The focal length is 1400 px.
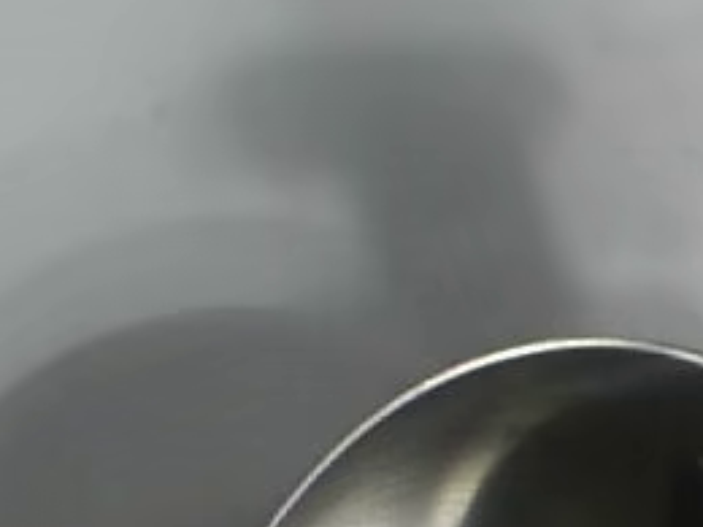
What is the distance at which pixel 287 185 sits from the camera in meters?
0.389

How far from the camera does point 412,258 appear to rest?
40.0 cm

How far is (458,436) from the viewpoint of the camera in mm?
349

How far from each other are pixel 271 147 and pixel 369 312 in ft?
0.176

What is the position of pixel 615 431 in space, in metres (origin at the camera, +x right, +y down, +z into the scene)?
(0.065, 0.042, 0.354)

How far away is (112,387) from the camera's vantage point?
1.204ft

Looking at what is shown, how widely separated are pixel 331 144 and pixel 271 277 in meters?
0.042

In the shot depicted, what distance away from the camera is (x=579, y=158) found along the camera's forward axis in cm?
42.2

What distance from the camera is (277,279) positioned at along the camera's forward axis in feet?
1.263

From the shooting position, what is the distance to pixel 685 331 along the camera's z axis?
42.9cm

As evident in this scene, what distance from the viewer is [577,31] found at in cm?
42.7

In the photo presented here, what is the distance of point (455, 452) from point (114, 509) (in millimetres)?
90

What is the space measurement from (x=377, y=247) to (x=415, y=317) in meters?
0.023

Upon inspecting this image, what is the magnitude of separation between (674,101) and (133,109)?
0.555 feet

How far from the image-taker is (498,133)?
413 mm

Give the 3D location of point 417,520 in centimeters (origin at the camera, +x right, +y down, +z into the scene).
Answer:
(1.7, 6.7, 36.7)

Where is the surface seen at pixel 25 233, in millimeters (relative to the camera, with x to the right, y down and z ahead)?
(-85, -8, 362)

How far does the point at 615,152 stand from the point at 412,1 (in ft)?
0.253
